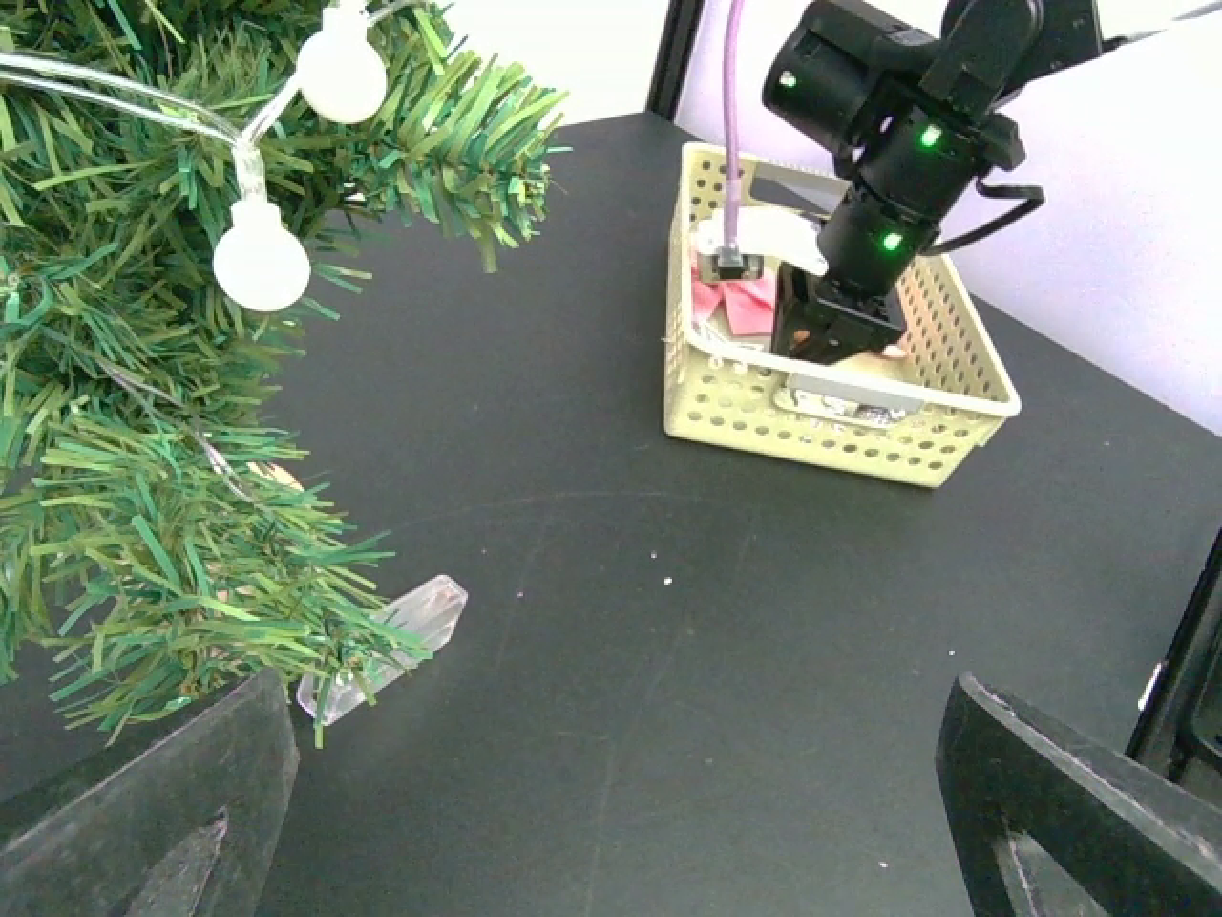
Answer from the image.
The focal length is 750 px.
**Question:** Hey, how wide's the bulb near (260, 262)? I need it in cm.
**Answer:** 1.5

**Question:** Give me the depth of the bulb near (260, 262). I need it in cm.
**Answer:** 13.2

